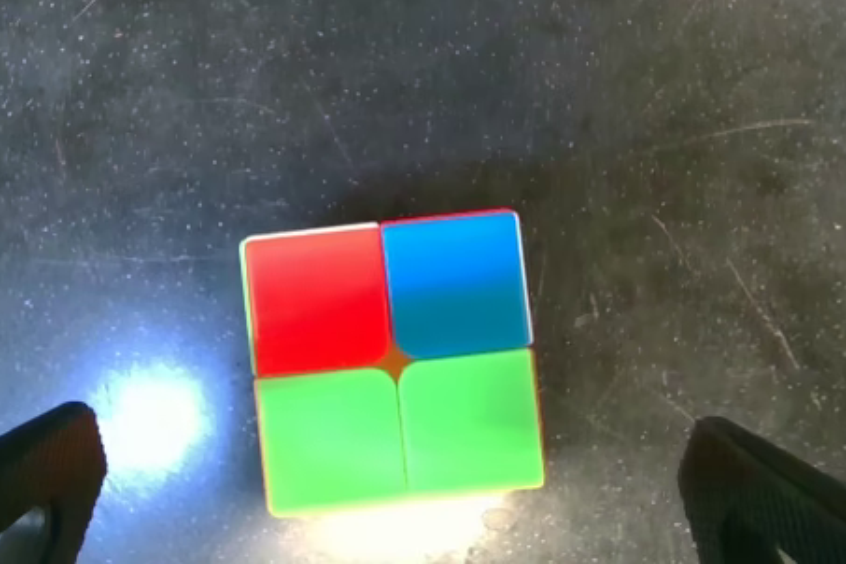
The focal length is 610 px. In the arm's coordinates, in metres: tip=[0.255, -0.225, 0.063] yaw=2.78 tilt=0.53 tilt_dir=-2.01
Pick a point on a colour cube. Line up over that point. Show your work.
Colour cube: at (389, 324)
Going straight down, the gripper lands at: (392, 407)
Error right in the image ≈ -0.001 m
Error up in the image ≈ 0.015 m
Image right, in the arm's axes = (cos(yaw), sin(yaw)) = (cos(2.78), sin(2.78)) = (-0.935, 0.354)
Image up, in the arm's axes = (-sin(yaw), cos(yaw)) = (-0.354, -0.935)
Move = error right × image right + error up × image up = -0.001 × (-0.935, 0.354) + 0.015 × (-0.354, -0.935) = (-0.004, -0.014) m
Target = tip + move = (0.255, -0.225) + (-0.004, -0.014) = (0.251, -0.239) m
Distance to move = √((-0.004)² + (-0.014)²) = 0.015 m
Lined up already (within 0.02 m)? 0.015 < 0.02, so yes
